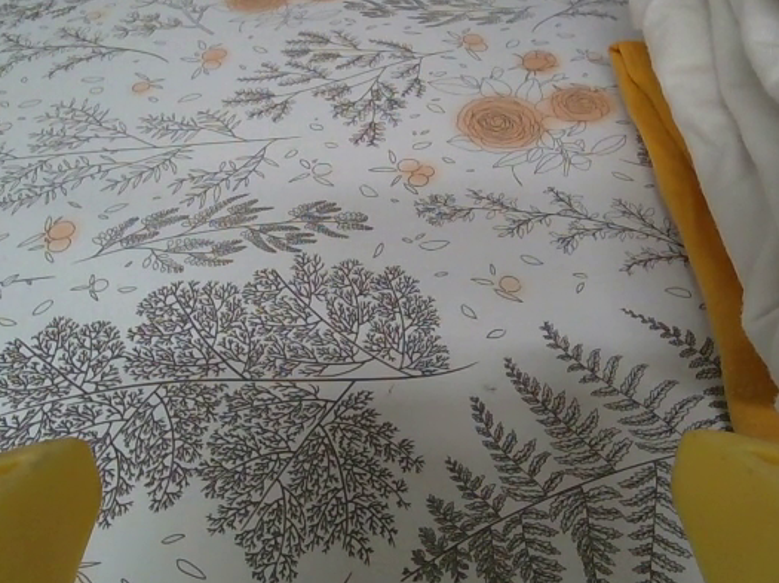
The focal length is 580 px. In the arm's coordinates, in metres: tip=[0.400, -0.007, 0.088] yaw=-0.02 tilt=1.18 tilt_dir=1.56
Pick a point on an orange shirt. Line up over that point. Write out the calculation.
Orange shirt: pixel (689, 229)
Where the gripper would land: (394, 576)
Gap right in the image ≈ 0.107 m
Gap up in the image ≈ 0.104 m
Image right, in the arm's axes = (cos(yaw), sin(yaw)) = (cos(-0.02), sin(-0.02)) = (1.000, -0.020)
Image up, in the arm's axes = (-sin(yaw), cos(yaw)) = (0.020, 1.000)
Move = gap right × image right + gap up × image up = 0.107 × (1.000, -0.020) + 0.104 × (0.020, 1.000) = (0.109, 0.102) m
Goal = tip + move = (0.400, -0.007) + (0.109, 0.102) = (0.509, 0.095) m
Length of the move = √(0.109² + 0.102²) = 0.149 m
Lined up to begin with (within 0.02 m)? 0.149 ≥ 0.02, so no
